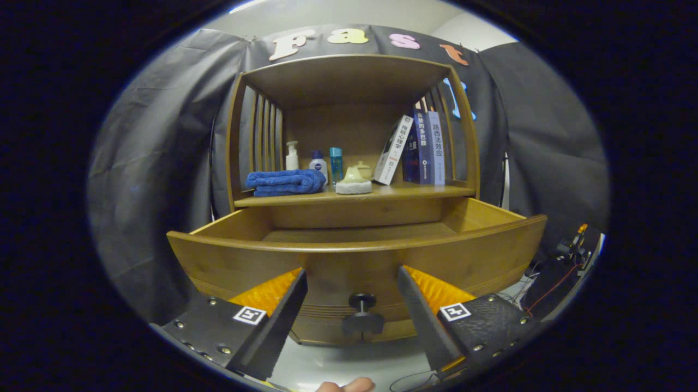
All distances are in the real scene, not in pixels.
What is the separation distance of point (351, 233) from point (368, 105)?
0.557m

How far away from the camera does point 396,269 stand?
142 millimetres

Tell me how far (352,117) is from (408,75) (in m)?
0.304

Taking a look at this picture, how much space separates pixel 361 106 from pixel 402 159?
11.60 inches

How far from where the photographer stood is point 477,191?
1.046 ft

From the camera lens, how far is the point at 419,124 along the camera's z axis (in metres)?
0.453

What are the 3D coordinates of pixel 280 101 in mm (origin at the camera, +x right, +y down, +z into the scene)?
(-258, -415, 498)

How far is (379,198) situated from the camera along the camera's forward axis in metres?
0.324

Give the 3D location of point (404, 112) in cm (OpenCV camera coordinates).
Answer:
(20.6, -41.9, 61.1)

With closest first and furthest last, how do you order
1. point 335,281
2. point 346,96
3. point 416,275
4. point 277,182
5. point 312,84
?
1. point 416,275
2. point 335,281
3. point 277,182
4. point 312,84
5. point 346,96

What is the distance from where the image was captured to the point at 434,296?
3.54 inches

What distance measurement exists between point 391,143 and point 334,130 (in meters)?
0.253

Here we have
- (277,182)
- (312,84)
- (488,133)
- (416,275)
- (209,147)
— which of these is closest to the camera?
(416,275)

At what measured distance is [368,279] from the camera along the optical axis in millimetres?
143

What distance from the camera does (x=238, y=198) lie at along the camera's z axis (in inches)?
13.41

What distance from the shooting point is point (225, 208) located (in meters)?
0.658

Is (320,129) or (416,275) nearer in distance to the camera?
(416,275)

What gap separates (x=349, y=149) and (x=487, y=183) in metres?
0.761

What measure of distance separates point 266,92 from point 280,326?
620 millimetres

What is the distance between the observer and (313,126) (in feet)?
2.032

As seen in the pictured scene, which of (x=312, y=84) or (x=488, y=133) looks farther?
(x=488, y=133)

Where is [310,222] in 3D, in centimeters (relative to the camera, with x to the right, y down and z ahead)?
(-11.6, 5.9, 46.8)

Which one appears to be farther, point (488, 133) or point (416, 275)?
point (488, 133)
